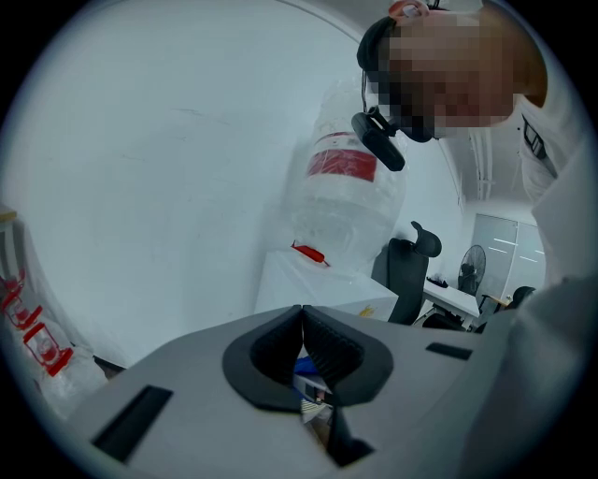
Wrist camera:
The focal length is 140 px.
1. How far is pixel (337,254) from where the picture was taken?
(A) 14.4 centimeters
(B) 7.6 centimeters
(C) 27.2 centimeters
(C)
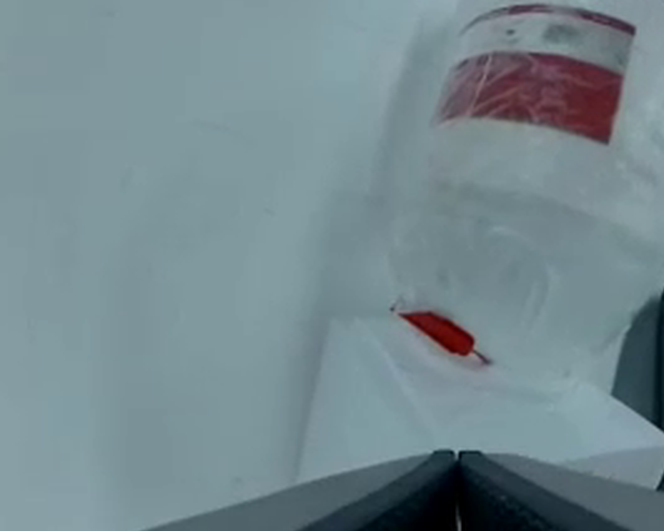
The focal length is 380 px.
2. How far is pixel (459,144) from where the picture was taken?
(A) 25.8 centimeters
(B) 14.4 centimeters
(A)
